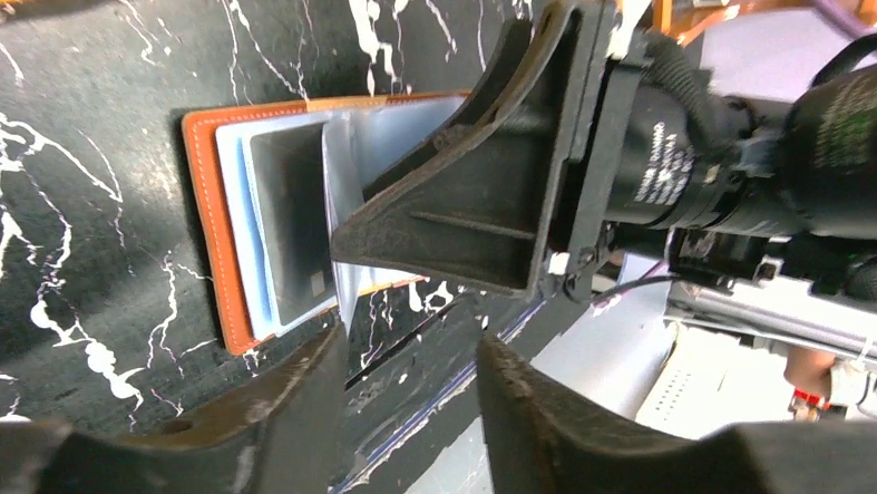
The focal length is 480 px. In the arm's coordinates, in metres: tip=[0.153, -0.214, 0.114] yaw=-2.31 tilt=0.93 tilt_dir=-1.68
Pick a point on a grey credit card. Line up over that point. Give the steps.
Grey credit card: at (283, 155)
Spot straight below the gripper: (254, 259)
Error right in the image ≈ 0.019 m
Error up in the image ≈ 0.042 m
Image right, in the arm's axes = (cos(yaw), sin(yaw)) = (cos(-2.31), sin(-2.31)) = (-0.674, -0.739)
Image up, in the arm's axes = (-sin(yaw), cos(yaw)) = (0.739, -0.674)
Move = error right × image right + error up × image up = 0.019 × (-0.674, -0.739) + 0.042 × (0.739, -0.674) = (0.018, -0.042) m
Goal = tip + move = (0.153, -0.214) + (0.018, -0.042) = (0.171, -0.256) m
Length of the move = √(0.018² + (-0.042)²) = 0.046 m
Already lined up (within 0.02 m)? 0.046 ≥ 0.02, so no
